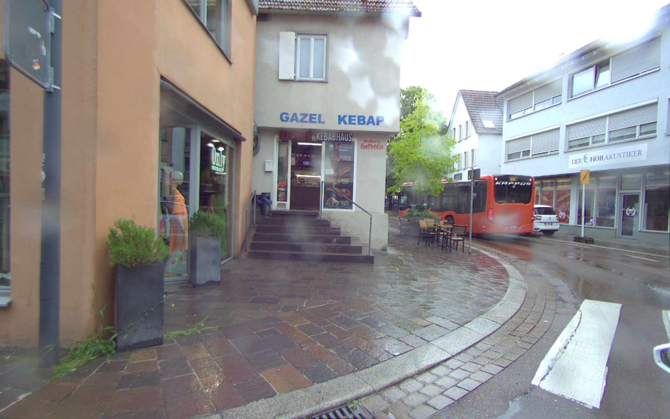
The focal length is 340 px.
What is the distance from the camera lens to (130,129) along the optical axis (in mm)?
3827

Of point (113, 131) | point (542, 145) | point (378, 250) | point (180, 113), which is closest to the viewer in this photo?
point (113, 131)

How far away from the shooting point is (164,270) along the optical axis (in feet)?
19.1

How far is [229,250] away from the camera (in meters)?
8.13

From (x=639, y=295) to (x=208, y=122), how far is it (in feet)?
28.0

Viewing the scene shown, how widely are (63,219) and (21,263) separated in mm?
539

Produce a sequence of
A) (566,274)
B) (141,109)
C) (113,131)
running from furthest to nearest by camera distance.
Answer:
(566,274), (141,109), (113,131)

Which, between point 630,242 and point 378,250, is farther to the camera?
point 630,242

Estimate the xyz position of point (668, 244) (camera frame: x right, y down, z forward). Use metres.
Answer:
(13.56, 1.29, 14.09)

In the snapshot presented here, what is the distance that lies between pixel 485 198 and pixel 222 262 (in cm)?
1308

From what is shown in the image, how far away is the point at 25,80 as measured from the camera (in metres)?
2.96

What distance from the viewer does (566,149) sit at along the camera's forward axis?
1885 centimetres

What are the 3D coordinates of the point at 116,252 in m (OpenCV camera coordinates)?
(-2.11, 0.37, 3.28)

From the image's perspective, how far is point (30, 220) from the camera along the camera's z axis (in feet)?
10.7

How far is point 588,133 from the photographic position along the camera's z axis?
17.7 meters

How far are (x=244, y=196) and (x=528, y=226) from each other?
44.5ft

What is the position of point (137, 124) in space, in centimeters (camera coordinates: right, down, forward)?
(-234, -98, 402)

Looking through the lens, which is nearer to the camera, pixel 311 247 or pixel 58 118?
pixel 58 118

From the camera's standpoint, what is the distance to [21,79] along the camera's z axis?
2.96 metres

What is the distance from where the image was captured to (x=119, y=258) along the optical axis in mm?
3271

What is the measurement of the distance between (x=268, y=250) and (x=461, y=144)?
27.2 metres

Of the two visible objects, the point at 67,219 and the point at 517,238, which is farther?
the point at 517,238

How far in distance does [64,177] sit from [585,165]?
749 inches
